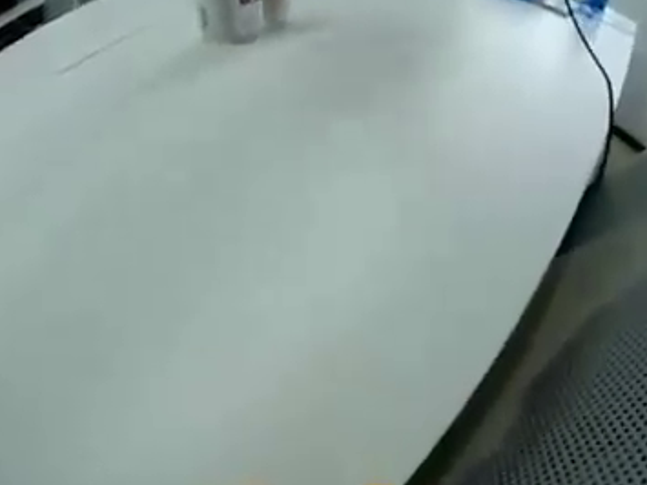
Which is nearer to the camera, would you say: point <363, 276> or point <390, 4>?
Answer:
Point <363, 276>
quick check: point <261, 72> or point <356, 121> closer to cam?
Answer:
Point <356, 121>
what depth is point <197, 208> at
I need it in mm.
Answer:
Roughly 210 mm
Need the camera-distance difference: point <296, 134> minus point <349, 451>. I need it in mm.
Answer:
Roughly 124 mm
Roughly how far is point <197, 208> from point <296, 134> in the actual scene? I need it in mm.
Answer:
Roughly 86 mm
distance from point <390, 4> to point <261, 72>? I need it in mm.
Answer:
Roughly 299 mm
